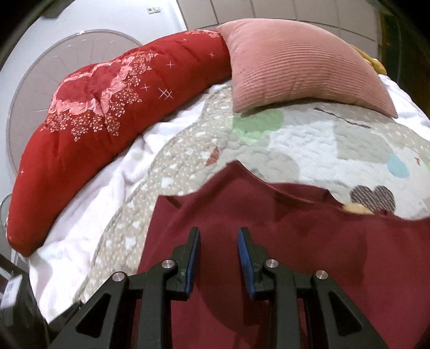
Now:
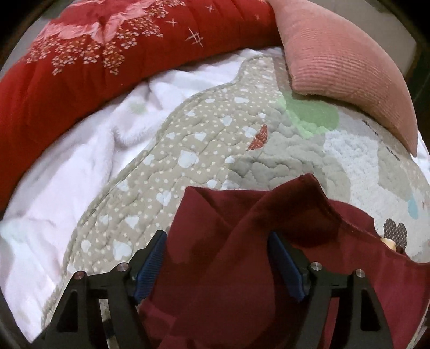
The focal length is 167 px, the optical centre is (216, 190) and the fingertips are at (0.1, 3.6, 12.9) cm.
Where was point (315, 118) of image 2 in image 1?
[259, 126]
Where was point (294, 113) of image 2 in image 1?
[240, 129]
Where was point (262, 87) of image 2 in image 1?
[219, 117]
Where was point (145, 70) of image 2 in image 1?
[136, 128]
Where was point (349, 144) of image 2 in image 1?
[297, 135]
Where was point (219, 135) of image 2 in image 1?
[185, 162]
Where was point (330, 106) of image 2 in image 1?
[275, 110]
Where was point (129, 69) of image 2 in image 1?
[126, 130]
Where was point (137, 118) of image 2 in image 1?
[138, 163]
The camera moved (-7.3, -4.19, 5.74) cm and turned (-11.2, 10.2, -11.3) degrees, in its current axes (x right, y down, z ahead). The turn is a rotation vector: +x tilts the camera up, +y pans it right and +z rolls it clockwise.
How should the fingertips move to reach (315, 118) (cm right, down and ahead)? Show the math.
In image 1: (259, 126)
Lens distortion: too large to triangulate
Estimated depth ≈ 16.2 cm
Right of the camera ≈ 12.2 cm
Down from the camera ≈ -8.8 cm
Offset = (right, down, depth) - fingertips = (12.2, -8.8, 16.2) - (0.1, 3.6, 12.9) = (12.1, -12.4, 3.3) cm
Between the fingers? no
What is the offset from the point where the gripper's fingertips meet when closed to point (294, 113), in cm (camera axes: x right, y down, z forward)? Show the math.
In image 1: (240, 129)
Lens distortion: too large to triangulate
Estimated depth ≈ 16.4 cm
Right of the camera ≈ 9.2 cm
Down from the camera ≈ -9.1 cm
Offset = (right, down, depth) - fingertips = (9.2, -9.1, 16.4) - (0.1, 3.6, 12.9) = (9.1, -12.7, 3.5) cm
Between the fingers? no
